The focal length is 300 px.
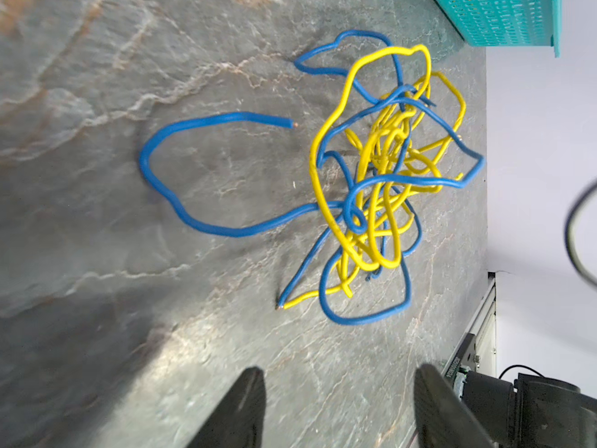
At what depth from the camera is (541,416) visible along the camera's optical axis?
0.287 m

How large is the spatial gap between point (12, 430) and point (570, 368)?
77.7cm

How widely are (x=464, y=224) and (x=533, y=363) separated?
0.406 metres

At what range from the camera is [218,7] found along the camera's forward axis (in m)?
0.122

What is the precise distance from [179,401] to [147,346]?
0.024 m

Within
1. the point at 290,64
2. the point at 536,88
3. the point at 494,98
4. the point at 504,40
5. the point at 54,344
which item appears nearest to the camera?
the point at 54,344

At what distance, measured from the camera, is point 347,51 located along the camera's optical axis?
0.604 ft

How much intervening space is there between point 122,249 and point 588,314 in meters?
0.724

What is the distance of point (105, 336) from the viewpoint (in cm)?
10.1

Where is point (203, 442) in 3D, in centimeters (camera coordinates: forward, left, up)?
(7.0, 1.9, -4.3)

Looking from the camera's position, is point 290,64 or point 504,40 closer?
point 290,64

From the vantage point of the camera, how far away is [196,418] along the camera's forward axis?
0.123 metres

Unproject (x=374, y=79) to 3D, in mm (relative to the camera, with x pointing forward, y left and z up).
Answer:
(211, -56, 97)

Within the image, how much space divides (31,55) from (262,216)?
85 millimetres

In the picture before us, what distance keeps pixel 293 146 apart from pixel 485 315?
53.9cm

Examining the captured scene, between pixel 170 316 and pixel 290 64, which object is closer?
pixel 170 316

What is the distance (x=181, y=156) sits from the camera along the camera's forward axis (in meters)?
0.114

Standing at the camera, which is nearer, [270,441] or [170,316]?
[170,316]

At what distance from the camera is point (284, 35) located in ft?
0.481

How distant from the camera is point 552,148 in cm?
49.2

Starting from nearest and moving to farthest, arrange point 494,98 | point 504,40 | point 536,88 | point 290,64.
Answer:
point 290,64 < point 504,40 < point 536,88 < point 494,98

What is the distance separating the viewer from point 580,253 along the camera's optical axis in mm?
494

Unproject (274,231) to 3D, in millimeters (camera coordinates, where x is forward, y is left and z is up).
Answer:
(148, 10, -3)
